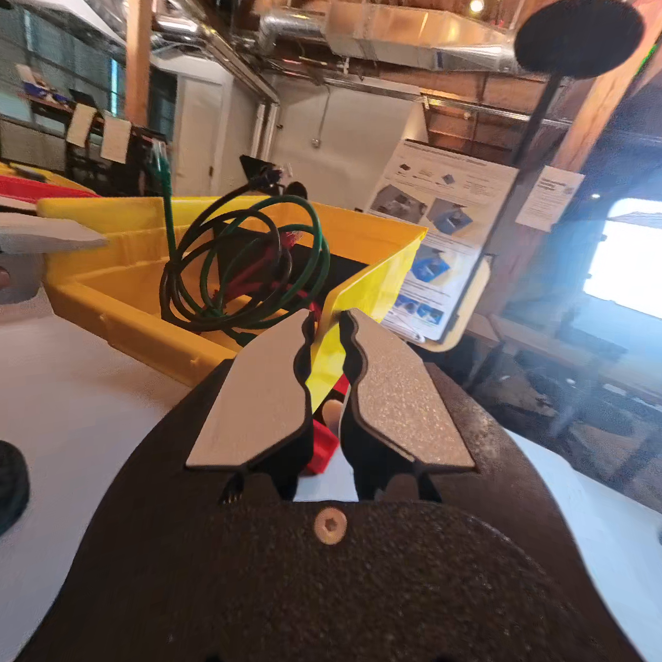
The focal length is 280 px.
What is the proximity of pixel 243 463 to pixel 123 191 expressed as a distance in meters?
4.133

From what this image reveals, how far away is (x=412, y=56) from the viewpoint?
2.687m

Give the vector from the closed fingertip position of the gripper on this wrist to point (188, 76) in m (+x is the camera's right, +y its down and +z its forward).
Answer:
(-2.384, -4.254, 4.512)

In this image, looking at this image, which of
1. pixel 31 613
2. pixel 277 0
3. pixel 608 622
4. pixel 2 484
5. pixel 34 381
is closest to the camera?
pixel 608 622

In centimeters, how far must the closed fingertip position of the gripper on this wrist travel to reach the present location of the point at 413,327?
49.9

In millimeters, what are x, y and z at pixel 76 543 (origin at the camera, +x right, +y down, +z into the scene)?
(-229, 191, 250)

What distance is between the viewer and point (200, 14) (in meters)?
3.287

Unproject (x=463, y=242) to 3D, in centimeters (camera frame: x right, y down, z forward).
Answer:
(29.1, -19.6, 61.2)

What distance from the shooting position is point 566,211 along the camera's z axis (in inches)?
87.48

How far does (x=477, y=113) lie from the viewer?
4.552 m

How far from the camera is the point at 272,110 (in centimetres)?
466.6

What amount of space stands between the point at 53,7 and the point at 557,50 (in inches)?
242.93

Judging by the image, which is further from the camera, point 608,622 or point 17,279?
point 17,279

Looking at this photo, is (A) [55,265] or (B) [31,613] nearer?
(A) [55,265]

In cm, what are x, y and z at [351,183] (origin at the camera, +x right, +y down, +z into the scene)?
(34.0, -244.6, 461.0)

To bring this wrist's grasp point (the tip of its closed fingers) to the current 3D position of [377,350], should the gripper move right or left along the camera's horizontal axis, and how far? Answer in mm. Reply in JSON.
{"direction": "right", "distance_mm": 17}

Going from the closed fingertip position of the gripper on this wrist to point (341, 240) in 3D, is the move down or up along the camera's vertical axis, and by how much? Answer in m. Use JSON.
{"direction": "up", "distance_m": 0.114}

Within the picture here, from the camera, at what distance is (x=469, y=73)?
11.338 ft

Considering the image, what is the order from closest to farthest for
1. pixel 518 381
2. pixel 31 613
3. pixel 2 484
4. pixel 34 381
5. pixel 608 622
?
pixel 608 622 < pixel 31 613 < pixel 2 484 < pixel 34 381 < pixel 518 381

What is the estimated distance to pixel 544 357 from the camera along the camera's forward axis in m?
1.661

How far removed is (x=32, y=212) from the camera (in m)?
0.184

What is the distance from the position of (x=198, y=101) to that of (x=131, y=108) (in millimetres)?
1613

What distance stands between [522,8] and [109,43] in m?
5.696

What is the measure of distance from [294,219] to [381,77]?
4.975 meters

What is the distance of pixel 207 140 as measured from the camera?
487.0cm

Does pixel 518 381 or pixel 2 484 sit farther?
pixel 518 381

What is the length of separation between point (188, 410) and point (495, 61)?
3636mm
